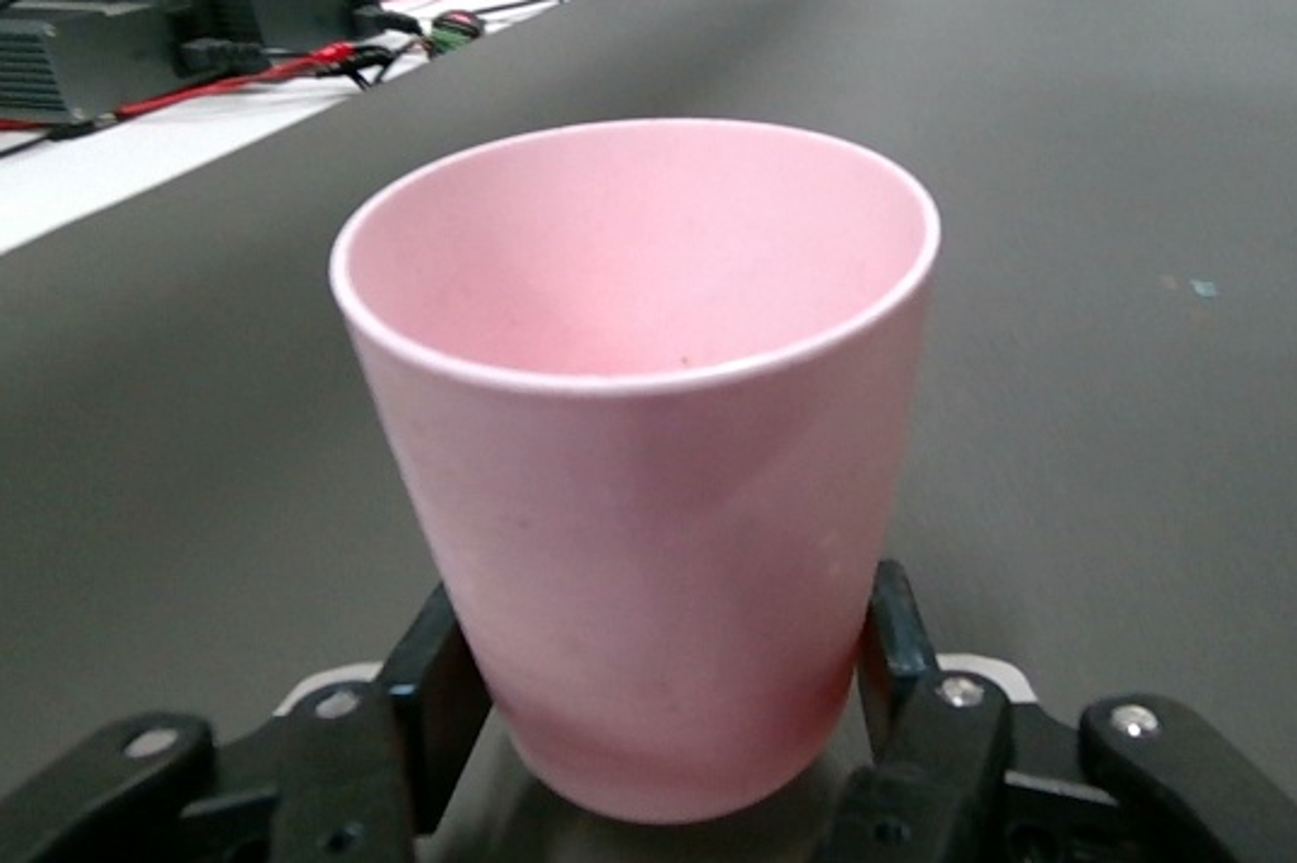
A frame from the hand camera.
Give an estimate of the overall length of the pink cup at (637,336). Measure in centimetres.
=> roughly 9.8 centimetres
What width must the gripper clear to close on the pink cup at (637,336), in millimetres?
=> roughly 59 millimetres
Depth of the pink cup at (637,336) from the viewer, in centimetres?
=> roughly 15.3 centimetres
